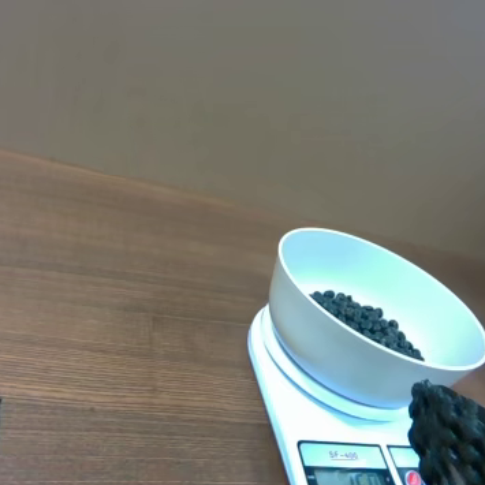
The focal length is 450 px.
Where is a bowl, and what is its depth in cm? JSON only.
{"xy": [329, 260], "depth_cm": 40.8}
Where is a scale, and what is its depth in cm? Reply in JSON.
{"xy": [347, 452], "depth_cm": 29.5}
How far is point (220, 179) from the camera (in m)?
0.634
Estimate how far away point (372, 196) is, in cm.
68.8
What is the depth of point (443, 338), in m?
0.365
